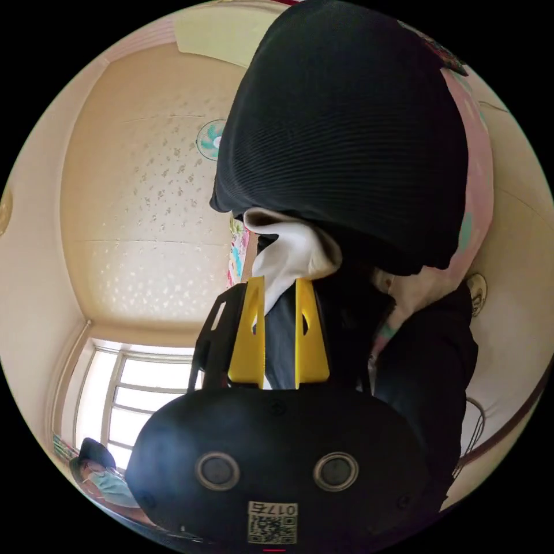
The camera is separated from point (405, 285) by 12 centimeters.
